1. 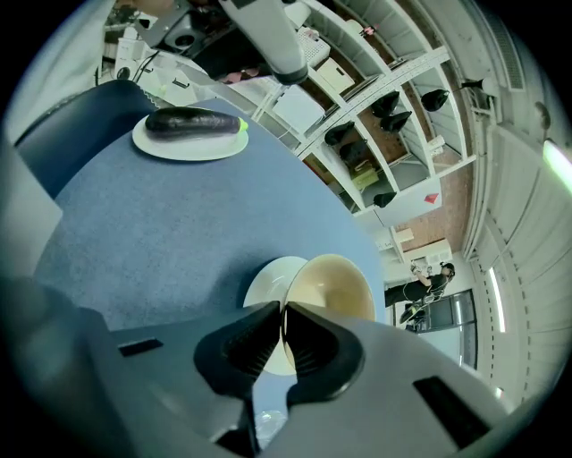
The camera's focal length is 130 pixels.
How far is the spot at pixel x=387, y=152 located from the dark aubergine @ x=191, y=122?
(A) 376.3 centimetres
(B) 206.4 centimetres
B
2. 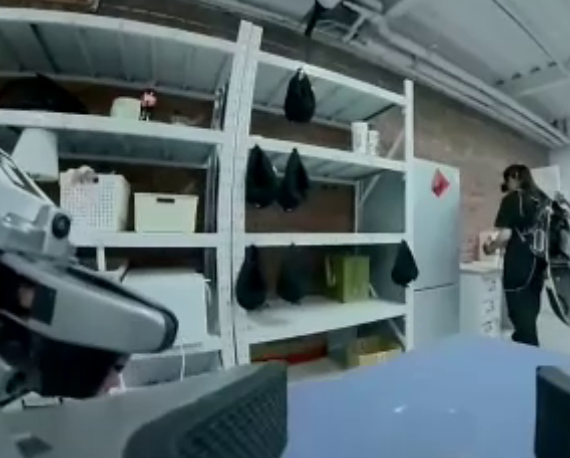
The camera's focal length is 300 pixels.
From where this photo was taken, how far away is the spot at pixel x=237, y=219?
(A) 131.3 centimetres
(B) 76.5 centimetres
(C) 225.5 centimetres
A
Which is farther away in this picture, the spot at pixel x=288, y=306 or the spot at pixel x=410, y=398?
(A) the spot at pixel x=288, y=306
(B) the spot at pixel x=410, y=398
A
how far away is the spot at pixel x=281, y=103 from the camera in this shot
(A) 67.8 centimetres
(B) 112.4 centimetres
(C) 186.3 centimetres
C
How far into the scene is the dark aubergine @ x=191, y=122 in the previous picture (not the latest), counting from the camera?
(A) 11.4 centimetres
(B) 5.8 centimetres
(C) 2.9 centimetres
A
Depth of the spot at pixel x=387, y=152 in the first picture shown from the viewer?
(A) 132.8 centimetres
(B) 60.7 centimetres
A
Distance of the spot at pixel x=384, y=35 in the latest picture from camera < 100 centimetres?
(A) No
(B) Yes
A
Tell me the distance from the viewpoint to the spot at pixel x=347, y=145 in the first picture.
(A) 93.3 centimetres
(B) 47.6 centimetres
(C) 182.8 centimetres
A
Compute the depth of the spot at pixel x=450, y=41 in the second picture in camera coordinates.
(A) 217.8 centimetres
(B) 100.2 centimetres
A
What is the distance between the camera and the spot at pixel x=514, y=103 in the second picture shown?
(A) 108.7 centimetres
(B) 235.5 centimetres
B
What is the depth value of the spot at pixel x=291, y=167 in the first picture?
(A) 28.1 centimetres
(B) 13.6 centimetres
A
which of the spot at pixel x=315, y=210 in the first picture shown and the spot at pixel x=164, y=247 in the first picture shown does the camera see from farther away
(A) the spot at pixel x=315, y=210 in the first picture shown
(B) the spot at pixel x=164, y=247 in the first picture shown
A
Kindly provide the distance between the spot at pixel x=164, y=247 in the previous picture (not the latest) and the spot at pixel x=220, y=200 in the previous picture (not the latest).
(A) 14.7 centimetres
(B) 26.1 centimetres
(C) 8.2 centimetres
C
